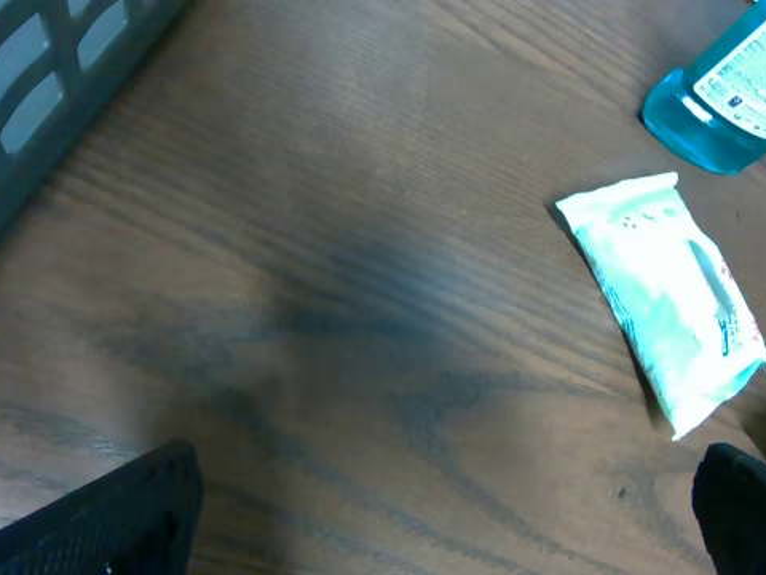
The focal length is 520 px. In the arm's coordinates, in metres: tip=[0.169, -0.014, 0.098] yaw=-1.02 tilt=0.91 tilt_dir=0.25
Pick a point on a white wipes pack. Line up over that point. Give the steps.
White wipes pack: pixel (666, 280)
Going straight down, the gripper lands at: (332, 487)
Offset right in the image: about 0.138 m
Offset up in the image: about 0.091 m
Image right, in the arm's axes = (cos(yaw), sin(yaw)) = (cos(-1.02), sin(-1.02)) = (0.523, -0.852)
Image up, in the arm's axes = (-sin(yaw), cos(yaw)) = (0.852, 0.523)
Move = offset right * image right + offset up * image up = 0.138 * (0.523, -0.852) + 0.091 * (0.852, 0.523) = (0.150, -0.070) m
New position = tip + move = (0.169, -0.014) + (0.150, -0.070) = (0.319, -0.084) m
Length of the move = sqrt(0.150^2 + (-0.070)^2) = 0.166 m
Lined up before moving (within 0.02 m)? 0.166 >= 0.02, so no
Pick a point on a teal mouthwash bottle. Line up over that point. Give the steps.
Teal mouthwash bottle: pixel (725, 104)
Going straight down, the gripper lands at: (332, 487)
Offset right in the image: about 0.189 m
Offset up in the image: about 0.201 m
Image right, in the arm's axes = (cos(yaw), sin(yaw)) = (cos(-1.02), sin(-1.02)) = (0.523, -0.852)
Image up, in the arm's axes = (-sin(yaw), cos(yaw)) = (0.852, 0.523)
Move = offset right * image right + offset up * image up = 0.189 * (0.523, -0.852) + 0.201 * (0.852, 0.523) = (0.270, -0.056) m
New position = tip + move = (0.169, -0.014) + (0.270, -0.056) = (0.439, -0.070) m
Length of the move = sqrt(0.270^2 + (-0.056)^2) = 0.276 m
Lined up before moving (within 0.02 m)? 0.276 >= 0.02, so no
